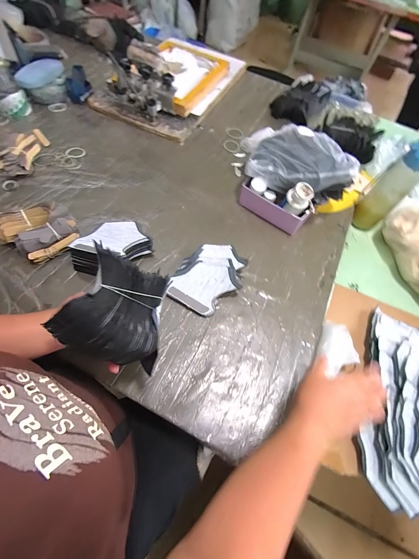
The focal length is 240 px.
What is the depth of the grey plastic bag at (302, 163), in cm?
56.2
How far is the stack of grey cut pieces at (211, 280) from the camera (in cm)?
51.3
